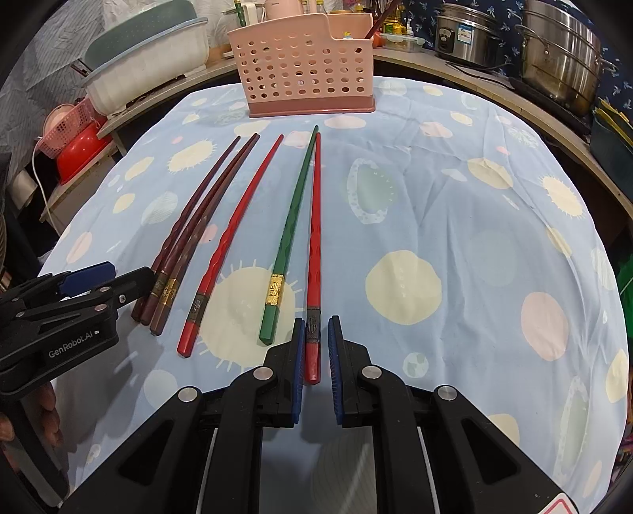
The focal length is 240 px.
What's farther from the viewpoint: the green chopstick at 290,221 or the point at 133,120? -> the point at 133,120
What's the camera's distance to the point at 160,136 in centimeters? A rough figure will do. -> 32 centimetres
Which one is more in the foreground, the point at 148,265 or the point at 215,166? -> the point at 148,265
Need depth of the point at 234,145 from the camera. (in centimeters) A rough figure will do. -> 25 centimetres
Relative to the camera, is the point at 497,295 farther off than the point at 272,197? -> no
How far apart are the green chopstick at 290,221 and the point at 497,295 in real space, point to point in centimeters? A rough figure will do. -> 15 centimetres
